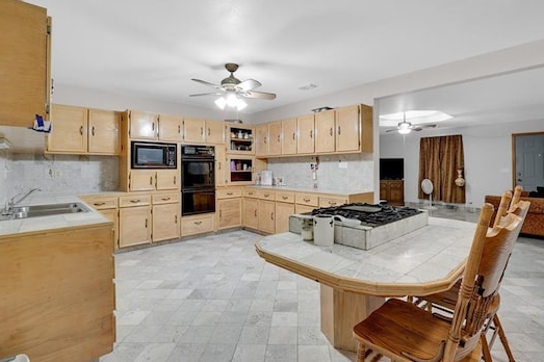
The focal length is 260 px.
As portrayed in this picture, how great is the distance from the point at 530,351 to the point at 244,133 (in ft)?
15.9

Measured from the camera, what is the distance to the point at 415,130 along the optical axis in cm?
765

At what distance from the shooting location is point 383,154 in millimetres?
9397

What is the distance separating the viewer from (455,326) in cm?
96

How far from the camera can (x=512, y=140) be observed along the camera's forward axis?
22.3 ft

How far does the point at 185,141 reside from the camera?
467cm

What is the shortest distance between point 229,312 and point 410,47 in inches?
124

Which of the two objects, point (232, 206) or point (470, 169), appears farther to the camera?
point (470, 169)

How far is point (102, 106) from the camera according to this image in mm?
4237

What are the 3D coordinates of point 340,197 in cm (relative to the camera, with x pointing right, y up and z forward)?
(99, -22, 376)

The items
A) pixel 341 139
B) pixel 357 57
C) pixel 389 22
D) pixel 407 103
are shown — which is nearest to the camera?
pixel 389 22

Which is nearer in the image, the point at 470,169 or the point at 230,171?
the point at 230,171

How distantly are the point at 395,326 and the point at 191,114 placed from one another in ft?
16.2

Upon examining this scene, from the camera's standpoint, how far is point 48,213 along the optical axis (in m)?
2.56

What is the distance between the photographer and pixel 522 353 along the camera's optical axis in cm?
180

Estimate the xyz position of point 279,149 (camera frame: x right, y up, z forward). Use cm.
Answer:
(15, 63, 506)

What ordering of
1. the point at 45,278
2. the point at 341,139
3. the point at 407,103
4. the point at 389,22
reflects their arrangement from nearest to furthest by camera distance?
1. the point at 45,278
2. the point at 389,22
3. the point at 341,139
4. the point at 407,103

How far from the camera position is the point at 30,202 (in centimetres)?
296

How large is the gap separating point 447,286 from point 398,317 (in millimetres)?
445

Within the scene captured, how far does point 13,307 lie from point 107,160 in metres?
3.43

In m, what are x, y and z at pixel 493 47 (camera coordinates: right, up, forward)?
(2.34, 1.41, 2.62)

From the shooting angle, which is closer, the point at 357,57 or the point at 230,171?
the point at 357,57

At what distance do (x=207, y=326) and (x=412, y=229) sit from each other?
1.74 m
